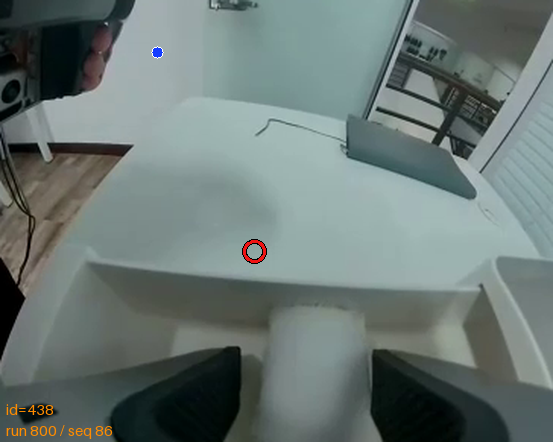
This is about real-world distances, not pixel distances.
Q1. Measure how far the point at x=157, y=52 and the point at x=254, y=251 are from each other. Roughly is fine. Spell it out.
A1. One hundred forty centimetres.

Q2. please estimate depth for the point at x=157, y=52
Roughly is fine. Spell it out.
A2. One hundred three centimetres.

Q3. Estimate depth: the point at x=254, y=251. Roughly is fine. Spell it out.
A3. Eighteen centimetres.

